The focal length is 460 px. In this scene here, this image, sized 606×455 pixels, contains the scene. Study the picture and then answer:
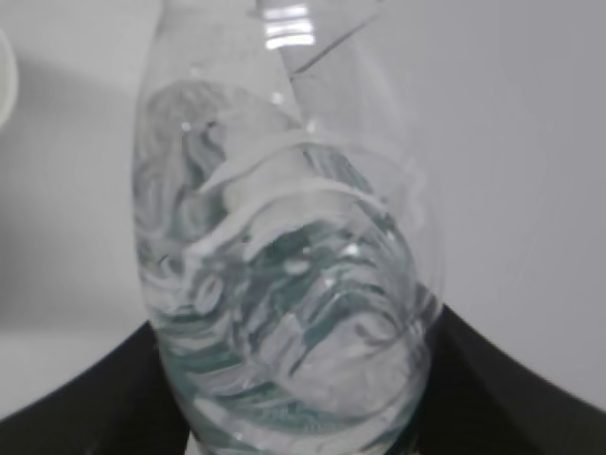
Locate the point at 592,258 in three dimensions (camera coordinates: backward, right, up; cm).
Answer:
(-31.0, 19.0, -3.2)

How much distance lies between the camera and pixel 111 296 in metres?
0.237

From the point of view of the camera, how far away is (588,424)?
0.204 ft

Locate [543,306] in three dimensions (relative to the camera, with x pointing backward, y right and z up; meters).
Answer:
(-0.317, 0.162, -0.065)

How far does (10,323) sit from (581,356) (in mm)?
323

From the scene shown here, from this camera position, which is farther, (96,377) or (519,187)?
(519,187)

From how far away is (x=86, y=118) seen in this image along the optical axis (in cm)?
27.6

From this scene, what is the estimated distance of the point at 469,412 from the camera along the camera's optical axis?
72 millimetres

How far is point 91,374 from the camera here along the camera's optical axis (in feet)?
0.257

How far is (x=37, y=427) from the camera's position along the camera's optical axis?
0.063 metres

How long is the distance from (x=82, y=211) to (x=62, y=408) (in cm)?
19.8

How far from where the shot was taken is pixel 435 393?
0.291 feet

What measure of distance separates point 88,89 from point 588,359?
357 millimetres

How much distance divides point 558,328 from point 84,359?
28.6 centimetres

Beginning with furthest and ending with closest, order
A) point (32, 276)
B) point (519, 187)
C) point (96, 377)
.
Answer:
point (519, 187) > point (32, 276) > point (96, 377)

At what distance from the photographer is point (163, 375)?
8.3cm

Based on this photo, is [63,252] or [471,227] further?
[471,227]

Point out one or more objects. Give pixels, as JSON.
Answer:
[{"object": "water", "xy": [293, 313]}]
